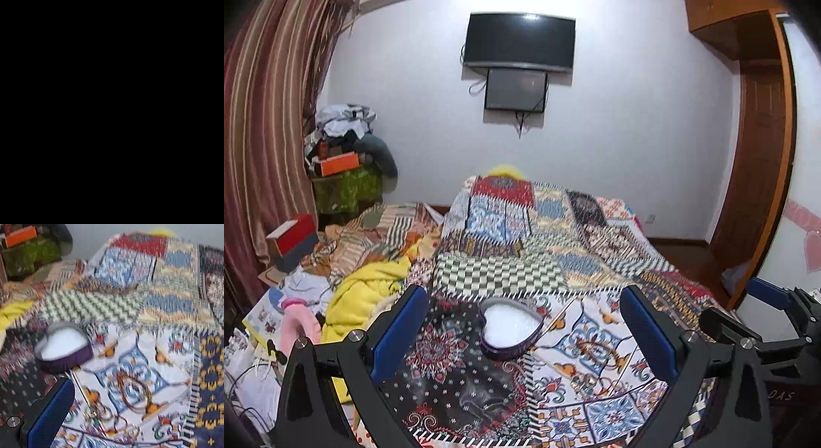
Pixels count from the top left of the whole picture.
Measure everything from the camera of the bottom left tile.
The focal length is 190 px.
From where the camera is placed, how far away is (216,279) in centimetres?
61.2

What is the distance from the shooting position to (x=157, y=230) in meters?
1.368

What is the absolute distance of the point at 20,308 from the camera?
23.17 inches

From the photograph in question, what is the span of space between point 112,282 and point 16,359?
0.428 m

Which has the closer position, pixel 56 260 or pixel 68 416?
pixel 68 416

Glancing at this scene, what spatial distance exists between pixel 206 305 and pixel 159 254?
0.360 meters

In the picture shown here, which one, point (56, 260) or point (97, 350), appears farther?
point (56, 260)

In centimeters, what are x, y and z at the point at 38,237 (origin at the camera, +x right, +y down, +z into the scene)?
(-68.8, -83.2, 146.9)

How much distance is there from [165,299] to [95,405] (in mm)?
298

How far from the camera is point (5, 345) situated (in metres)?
0.419

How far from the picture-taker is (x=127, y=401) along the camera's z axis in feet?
0.873

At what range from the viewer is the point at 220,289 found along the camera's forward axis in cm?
57.9

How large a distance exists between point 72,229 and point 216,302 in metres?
1.604

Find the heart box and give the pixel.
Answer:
(64, 349)

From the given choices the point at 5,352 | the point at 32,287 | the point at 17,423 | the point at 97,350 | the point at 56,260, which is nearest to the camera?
the point at 17,423

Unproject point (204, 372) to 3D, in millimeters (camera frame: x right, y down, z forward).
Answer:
(131, 55, 255)

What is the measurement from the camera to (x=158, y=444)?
0.631 feet

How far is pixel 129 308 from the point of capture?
0.396 meters
